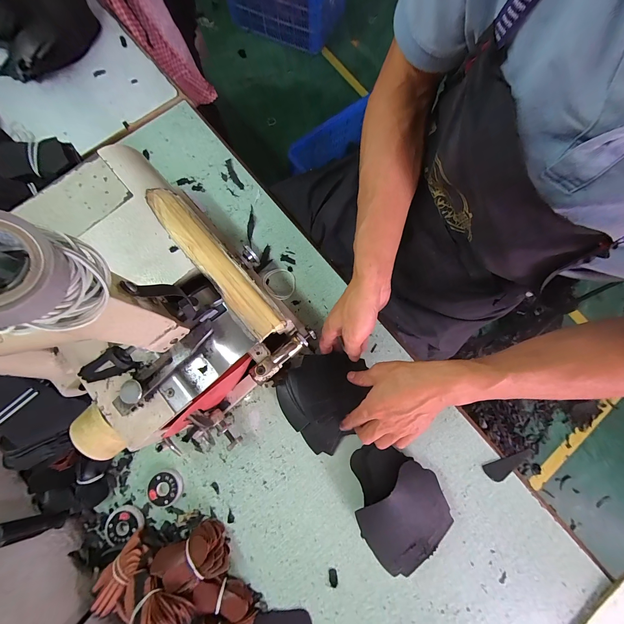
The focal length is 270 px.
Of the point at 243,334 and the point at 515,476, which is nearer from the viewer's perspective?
the point at 243,334

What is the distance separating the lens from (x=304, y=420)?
39.6cm

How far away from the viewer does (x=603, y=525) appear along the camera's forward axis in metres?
0.994

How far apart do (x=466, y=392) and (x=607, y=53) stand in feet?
0.882

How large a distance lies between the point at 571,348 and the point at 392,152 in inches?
10.94

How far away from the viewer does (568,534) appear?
14.75 inches

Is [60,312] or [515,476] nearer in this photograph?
[60,312]

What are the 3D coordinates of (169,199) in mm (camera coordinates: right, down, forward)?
(-184, -146, 353)

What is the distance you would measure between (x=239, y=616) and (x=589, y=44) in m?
0.612

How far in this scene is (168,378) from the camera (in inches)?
11.81

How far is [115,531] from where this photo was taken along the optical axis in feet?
1.255

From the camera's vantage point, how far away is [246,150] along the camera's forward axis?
1445 mm

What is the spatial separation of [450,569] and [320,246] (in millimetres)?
521

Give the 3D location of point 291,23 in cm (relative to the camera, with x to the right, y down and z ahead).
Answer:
(-10.6, -147.7, 139.3)

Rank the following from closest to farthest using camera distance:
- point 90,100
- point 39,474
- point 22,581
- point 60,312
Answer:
point 60,312 < point 22,581 < point 39,474 < point 90,100

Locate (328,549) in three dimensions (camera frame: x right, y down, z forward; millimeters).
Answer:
(23, 335, 383)

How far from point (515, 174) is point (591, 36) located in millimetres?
70

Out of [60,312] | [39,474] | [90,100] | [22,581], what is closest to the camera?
[60,312]

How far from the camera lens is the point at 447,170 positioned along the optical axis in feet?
0.855

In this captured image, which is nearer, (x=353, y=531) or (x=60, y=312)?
(x=60, y=312)

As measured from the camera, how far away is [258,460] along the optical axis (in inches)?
16.24

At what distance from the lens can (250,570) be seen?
1.242ft

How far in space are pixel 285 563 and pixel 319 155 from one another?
1.296m
